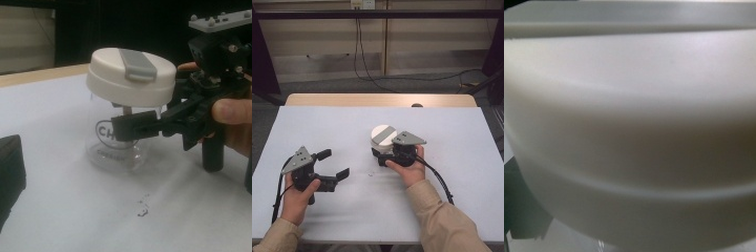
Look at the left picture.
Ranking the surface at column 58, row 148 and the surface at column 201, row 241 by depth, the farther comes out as the surface at column 58, row 148.
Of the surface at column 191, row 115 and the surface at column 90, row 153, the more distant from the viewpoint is the surface at column 90, row 153.
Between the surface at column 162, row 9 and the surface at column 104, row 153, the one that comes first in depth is the surface at column 104, row 153.
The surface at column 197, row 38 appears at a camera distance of 8.8 inches.
